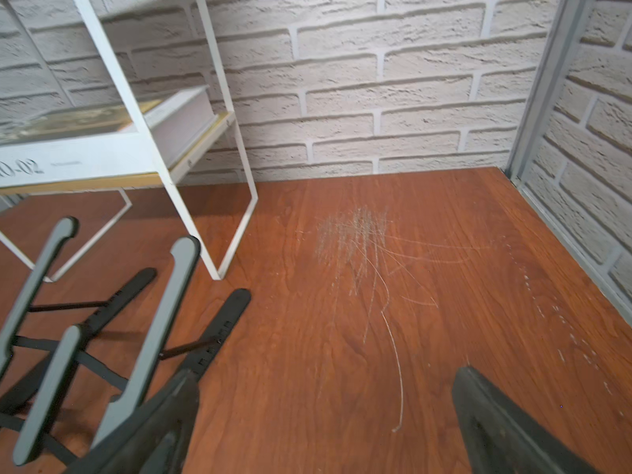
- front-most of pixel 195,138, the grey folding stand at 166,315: the grey folding stand at 166,315
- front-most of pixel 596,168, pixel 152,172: pixel 152,172
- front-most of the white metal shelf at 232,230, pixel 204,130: pixel 204,130
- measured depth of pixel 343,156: 57.4 centimetres
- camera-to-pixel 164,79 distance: 52.9 centimetres
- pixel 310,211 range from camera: 51.0 centimetres
